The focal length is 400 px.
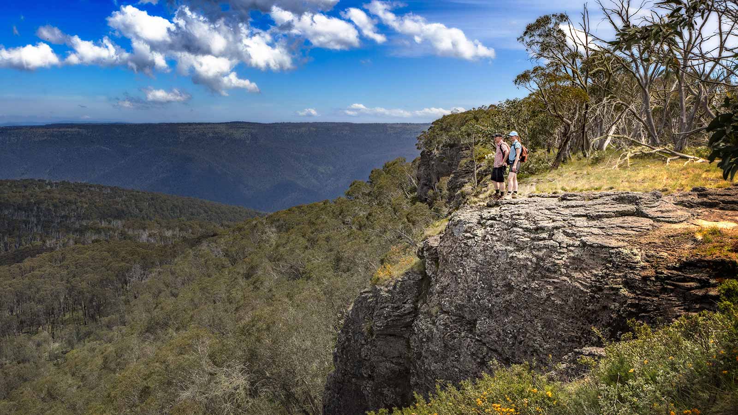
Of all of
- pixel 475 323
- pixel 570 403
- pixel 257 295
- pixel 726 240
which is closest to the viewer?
pixel 570 403

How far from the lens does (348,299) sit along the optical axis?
28922mm

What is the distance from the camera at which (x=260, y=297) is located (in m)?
41.8

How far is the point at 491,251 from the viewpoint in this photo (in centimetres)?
898

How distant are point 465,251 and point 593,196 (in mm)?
3137

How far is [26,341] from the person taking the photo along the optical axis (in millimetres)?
75625

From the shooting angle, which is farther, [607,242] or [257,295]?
[257,295]

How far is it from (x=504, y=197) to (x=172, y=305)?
56902mm

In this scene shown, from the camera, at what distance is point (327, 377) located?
49.8 feet

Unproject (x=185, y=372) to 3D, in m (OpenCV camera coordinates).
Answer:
(-12.98, 11.71, 28.09)

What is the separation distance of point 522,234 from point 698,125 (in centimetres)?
1870

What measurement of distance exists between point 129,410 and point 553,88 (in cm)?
3353

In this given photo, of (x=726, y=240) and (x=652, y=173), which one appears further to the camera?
(x=652, y=173)

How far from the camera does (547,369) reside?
23.8ft

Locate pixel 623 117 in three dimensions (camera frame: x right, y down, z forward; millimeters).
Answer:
(13977, -4920, 21766)

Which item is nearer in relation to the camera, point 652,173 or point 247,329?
point 652,173

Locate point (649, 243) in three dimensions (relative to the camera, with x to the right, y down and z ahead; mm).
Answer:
(4857, 627, 6867)

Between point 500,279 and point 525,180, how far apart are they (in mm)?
7125

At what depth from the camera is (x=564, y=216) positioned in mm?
8430

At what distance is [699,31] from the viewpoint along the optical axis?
11664mm

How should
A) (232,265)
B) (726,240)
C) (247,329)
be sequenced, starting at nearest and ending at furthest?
(726,240), (247,329), (232,265)

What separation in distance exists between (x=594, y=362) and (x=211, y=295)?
178 feet

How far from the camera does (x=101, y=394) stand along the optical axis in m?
37.4
